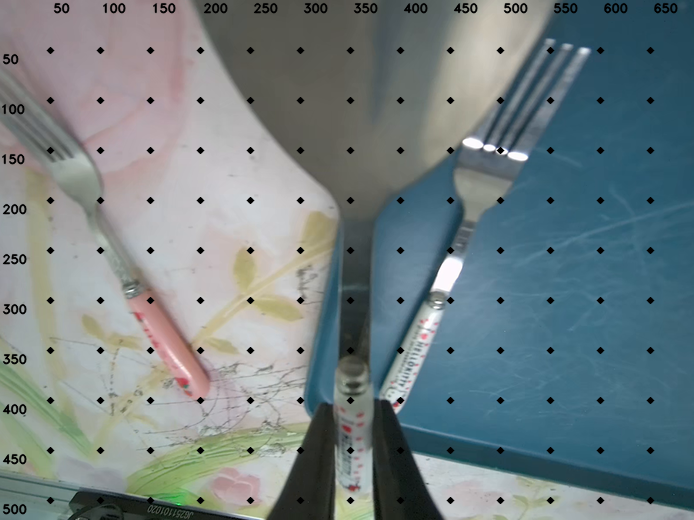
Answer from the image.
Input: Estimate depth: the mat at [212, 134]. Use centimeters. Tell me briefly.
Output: Roughly 12.1 centimeters.
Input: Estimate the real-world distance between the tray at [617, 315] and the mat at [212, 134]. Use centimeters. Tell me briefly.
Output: About 20.1 centimeters.
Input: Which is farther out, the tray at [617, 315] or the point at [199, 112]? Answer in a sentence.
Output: The tray at [617, 315] is more distant.
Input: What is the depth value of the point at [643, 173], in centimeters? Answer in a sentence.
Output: The point at [643, 173] sits about 10.5 centimeters away.
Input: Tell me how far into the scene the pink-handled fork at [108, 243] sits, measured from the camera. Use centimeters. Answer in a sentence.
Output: The camera is 15.1 centimeters from the pink-handled fork at [108, 243].
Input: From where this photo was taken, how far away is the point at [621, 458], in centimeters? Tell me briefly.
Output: Roughly 19.5 centimeters from the viewpoint.
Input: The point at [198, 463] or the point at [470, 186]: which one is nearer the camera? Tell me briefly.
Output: Looks like the point at [470, 186].
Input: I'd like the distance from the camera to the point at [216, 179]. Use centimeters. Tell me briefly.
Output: Roughly 13.0 centimeters from the viewpoint.
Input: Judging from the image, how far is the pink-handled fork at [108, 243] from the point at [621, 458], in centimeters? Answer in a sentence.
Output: I'd say 33.9 centimeters.
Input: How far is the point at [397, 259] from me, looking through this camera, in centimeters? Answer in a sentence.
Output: I'd say 13.6 centimeters.
